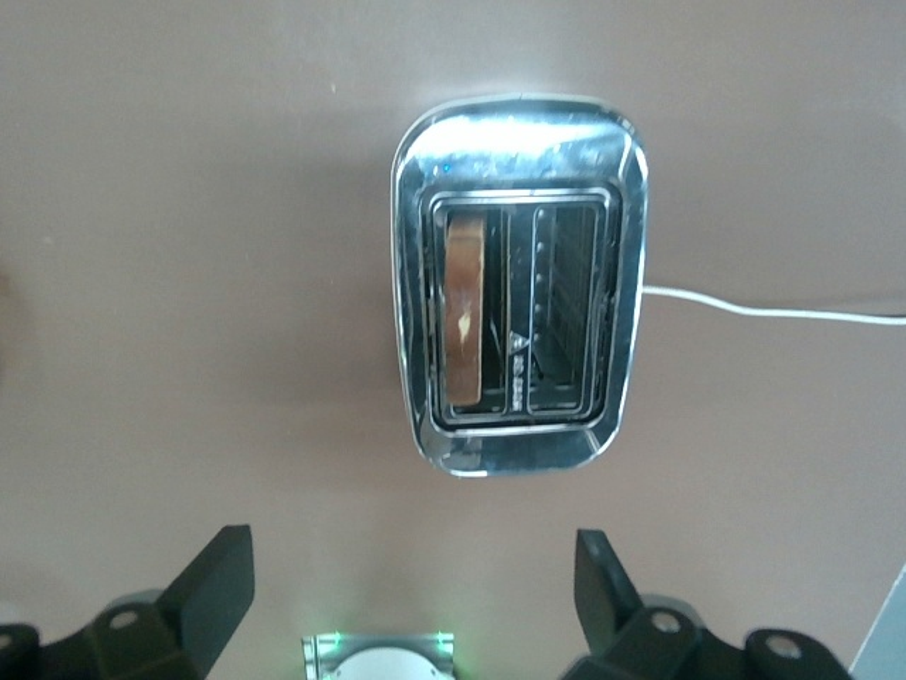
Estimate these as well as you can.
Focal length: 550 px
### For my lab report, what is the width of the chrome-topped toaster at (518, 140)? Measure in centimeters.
15.6cm

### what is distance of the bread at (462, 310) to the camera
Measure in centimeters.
33.9cm

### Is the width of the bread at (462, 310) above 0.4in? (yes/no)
yes

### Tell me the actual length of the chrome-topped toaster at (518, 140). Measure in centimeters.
24.6cm

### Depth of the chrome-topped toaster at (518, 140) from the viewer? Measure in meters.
0.302m

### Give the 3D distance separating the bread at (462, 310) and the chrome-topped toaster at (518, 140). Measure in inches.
4.1in

